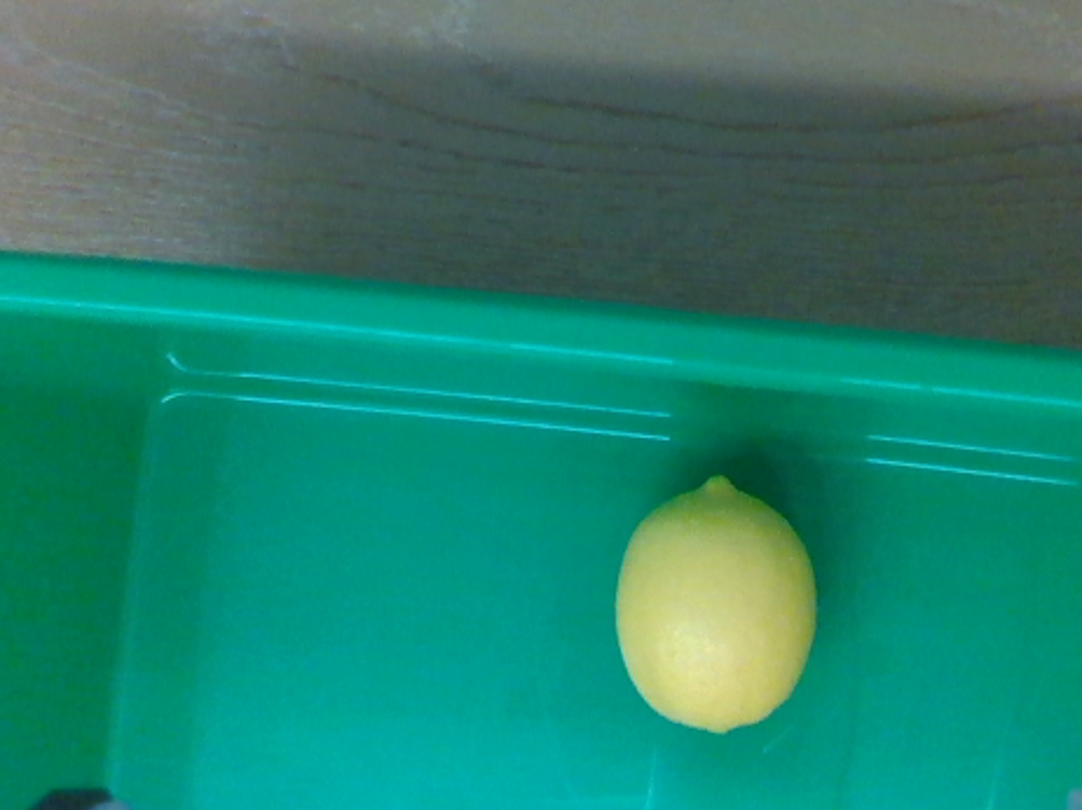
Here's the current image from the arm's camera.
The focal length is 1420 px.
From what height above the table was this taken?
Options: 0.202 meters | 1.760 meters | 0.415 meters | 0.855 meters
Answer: 0.415 meters
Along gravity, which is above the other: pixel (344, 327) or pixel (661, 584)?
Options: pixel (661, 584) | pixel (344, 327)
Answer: pixel (344, 327)
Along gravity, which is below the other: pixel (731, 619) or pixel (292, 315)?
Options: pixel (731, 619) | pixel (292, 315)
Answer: pixel (731, 619)
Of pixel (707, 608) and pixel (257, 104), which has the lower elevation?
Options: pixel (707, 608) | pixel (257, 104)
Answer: pixel (257, 104)
